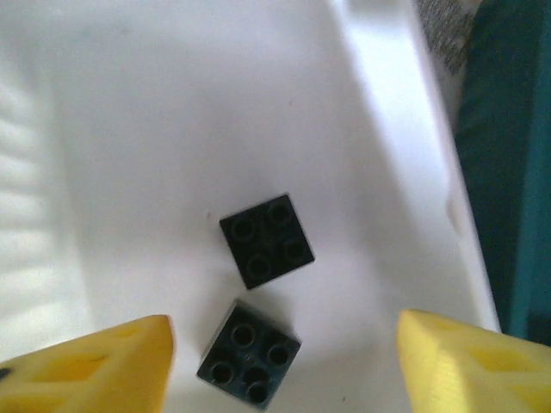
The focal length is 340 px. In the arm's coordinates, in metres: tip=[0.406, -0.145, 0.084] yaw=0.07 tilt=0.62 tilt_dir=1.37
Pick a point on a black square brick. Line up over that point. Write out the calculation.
Black square brick: at (264, 236)
Going straight down, the gripper lands at: (259, 300)
Error right in the picture ≈ 0.001 m
Error up in the picture ≈ 0.028 m
Picture right, in the arm's axes = (cos(yaw), sin(yaw)) = (cos(0.07), sin(0.07)) = (0.998, 0.070)
Picture up, in the arm's axes = (-sin(yaw), cos(yaw)) = (-0.070, 0.998)
Move = error right × picture right + error up × picture up = 0.001 × (0.998, 0.070) + 0.028 × (-0.070, 0.998) = (-0.001, 0.028) m
Target = tip + move = (0.406, -0.145) + (-0.001, 0.028) = (0.405, -0.117) m
Length of the move = √((-0.001)² + 0.028²) = 0.028 m
Lined up before moving (within 0.02 m)? 0.028 ≥ 0.02, so no
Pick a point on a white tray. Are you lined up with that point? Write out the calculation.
White tray: at (156, 118)
Going straight down, the gripper lands at: (259, 300)
Error right in the picture ≈ -0.047 m
Error up in the picture ≈ 0.085 m
Picture right, in the arm's axes = (cos(yaw), sin(yaw)) = (cos(0.07), sin(0.07)) = (0.998, 0.070)
Picture up, in the arm's axes = (-sin(yaw), cos(yaw)) = (-0.070, 0.998)
Move = error right × picture right + error up × picture up = -0.047 × (0.998, 0.070) + 0.085 × (-0.070, 0.998) = (-0.053, 0.082) m
Target = tip + move = (0.406, -0.145) + (-0.053, 0.082) = (0.353, -0.063) m
Length of the move = √((-0.053)² + 0.082²) = 0.098 m
Lined up (within 0.02 m)? 0.098 ≥ 0.02, so no
